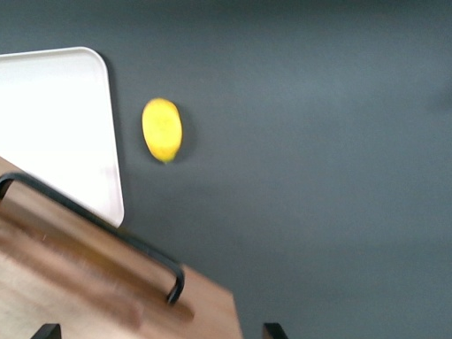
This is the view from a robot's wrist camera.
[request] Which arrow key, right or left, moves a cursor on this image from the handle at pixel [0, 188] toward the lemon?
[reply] right
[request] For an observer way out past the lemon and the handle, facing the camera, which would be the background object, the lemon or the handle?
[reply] the handle
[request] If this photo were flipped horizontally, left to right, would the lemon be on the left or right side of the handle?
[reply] left
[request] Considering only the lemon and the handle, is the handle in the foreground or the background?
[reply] the foreground
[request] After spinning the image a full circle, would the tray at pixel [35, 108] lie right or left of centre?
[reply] left
